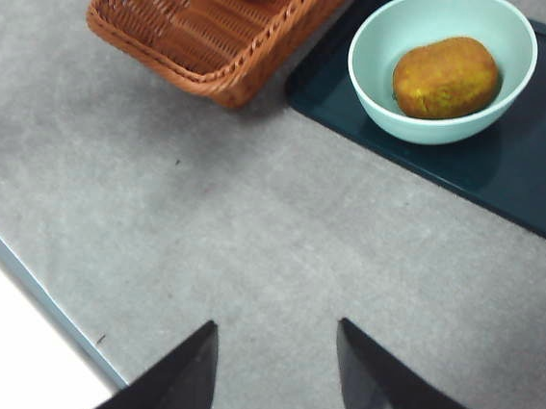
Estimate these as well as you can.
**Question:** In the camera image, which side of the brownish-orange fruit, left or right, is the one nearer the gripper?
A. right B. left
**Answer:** B

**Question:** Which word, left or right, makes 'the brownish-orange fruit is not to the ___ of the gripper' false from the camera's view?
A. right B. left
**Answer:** A

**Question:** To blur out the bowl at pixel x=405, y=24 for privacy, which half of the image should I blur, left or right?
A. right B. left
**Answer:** A

